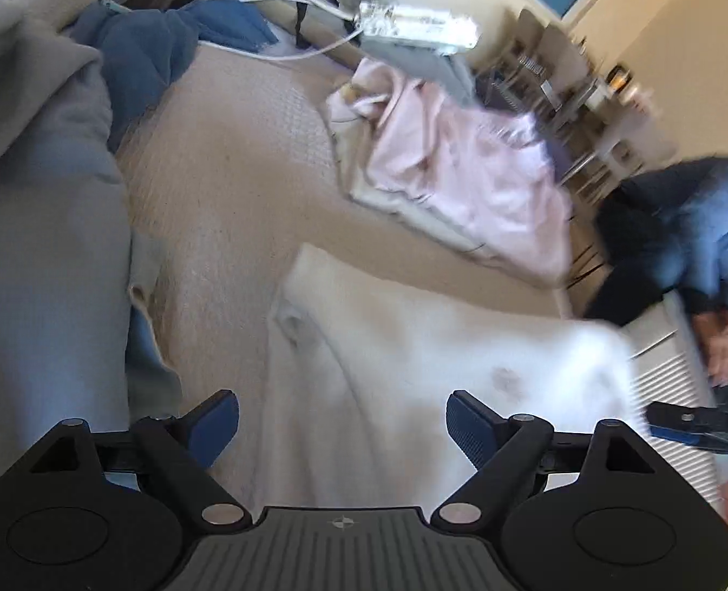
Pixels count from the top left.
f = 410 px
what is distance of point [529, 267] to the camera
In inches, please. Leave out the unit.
13.5

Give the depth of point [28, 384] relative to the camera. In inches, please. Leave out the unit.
4.0

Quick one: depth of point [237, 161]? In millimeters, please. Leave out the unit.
261

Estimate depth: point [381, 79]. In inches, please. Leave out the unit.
12.6

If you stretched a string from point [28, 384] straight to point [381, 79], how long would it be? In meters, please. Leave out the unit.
0.336

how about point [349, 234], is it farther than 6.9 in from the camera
Yes

